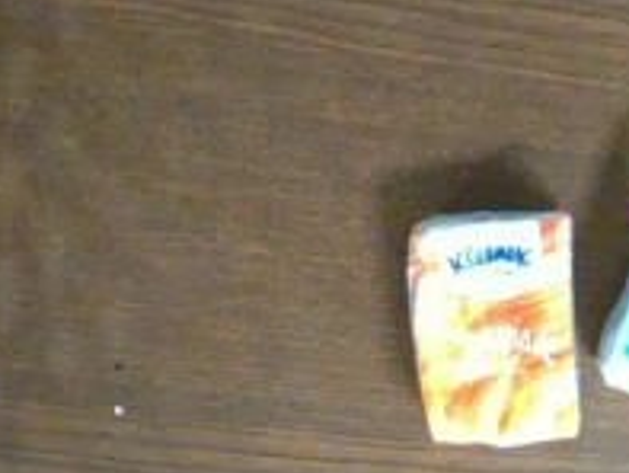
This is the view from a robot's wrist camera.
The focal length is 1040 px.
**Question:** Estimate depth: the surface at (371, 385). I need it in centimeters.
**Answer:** 37.6 centimeters

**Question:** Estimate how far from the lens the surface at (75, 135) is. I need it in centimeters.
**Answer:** 38.5 centimeters

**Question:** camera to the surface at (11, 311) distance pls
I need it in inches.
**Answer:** 15.5 inches

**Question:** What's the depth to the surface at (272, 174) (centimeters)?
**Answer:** 37.6 centimeters

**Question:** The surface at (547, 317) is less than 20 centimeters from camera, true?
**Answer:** no

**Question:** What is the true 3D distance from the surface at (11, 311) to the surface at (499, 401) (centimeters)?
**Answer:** 18.1 centimeters

